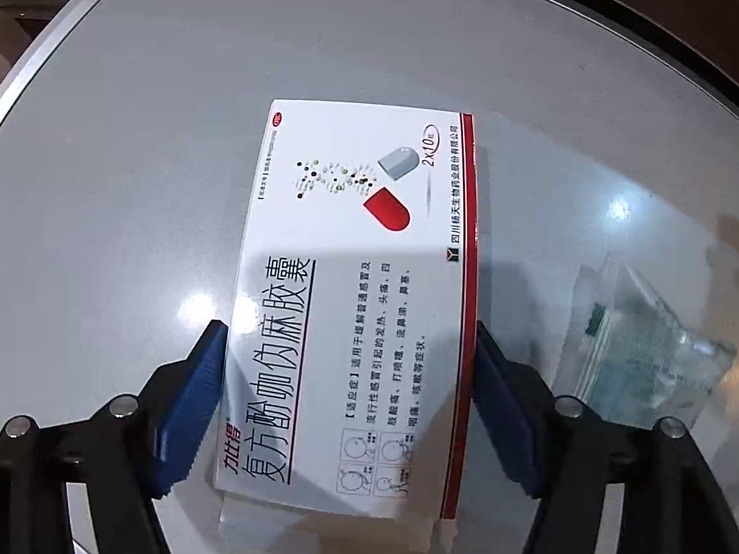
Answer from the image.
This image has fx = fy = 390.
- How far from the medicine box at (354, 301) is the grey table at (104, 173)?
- Roughly 12.5 cm.
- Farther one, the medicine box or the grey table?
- The grey table.
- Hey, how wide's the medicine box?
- Roughly 6.4 cm.
